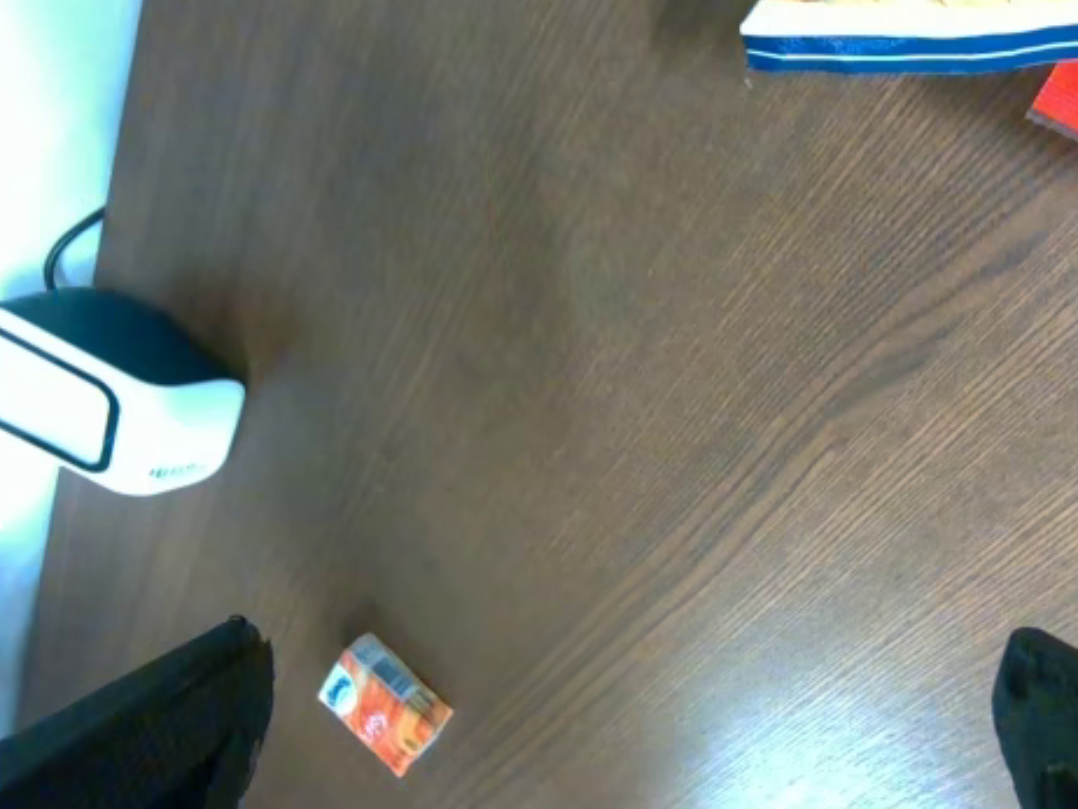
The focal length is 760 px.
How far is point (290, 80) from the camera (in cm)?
37.5
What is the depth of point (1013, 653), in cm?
9.2
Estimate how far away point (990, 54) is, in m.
0.204
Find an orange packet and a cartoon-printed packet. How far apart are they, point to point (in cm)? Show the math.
Orange packet: at (381, 700), depth ≈ 46.6 cm
Cartoon-printed packet: at (841, 19), depth ≈ 19.5 cm
Offset in the image plane ≈ 35.6 cm
Depth offset = 46.6 - 19.5 = 27.1 cm
Total distance = sqrt(offset in the image plane^2 + depth offset^2) = sqrt(35.6^2 + 27.1^2) = 44.7 cm
